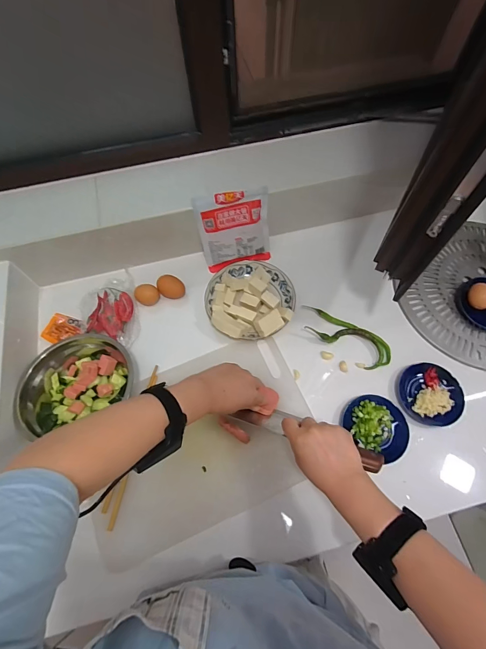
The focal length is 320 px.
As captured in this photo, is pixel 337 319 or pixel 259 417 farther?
pixel 337 319

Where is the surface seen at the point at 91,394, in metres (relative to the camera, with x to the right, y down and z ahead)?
(-0.266, 0.123, 0.571)

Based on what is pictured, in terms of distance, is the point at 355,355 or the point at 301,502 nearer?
the point at 301,502

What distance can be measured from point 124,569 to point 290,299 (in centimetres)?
52.6

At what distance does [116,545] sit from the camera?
49.7 centimetres

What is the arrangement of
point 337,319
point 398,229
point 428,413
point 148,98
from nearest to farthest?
point 398,229, point 428,413, point 337,319, point 148,98

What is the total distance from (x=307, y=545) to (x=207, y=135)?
75.9 centimetres

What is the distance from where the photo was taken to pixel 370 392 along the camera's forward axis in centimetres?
58.3

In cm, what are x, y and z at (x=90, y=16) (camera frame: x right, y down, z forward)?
(-36.7, -74.1, 78.3)

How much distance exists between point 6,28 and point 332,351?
91.9 centimetres

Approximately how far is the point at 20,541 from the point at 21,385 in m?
0.41

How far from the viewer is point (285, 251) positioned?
2.437 ft

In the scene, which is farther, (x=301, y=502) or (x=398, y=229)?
(x=301, y=502)

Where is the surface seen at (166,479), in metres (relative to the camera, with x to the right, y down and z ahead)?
(-0.124, 0.252, 0.530)

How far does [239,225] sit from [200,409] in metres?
0.40

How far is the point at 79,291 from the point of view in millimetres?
711

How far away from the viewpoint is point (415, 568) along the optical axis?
0.32m

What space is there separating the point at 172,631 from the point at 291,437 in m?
0.26

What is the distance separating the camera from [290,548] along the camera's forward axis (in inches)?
19.56

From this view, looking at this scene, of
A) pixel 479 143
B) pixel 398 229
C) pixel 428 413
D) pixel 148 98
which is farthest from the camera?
pixel 148 98

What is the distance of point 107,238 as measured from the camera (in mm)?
702

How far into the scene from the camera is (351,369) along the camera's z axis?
1.992ft

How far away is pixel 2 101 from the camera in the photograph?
68.1 cm
